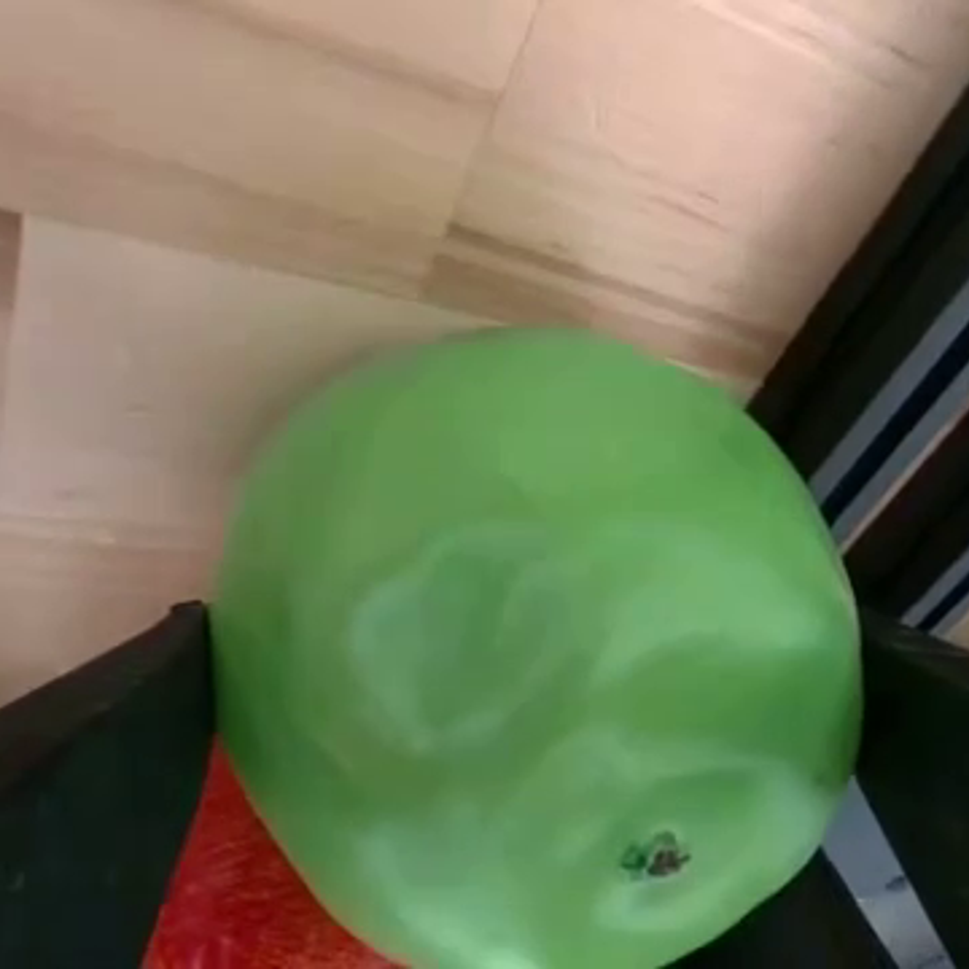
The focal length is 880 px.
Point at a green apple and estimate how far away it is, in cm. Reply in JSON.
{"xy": [542, 647], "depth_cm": 7.6}
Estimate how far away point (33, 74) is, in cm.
9.2
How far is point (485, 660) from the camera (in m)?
0.077
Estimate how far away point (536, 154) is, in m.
0.114
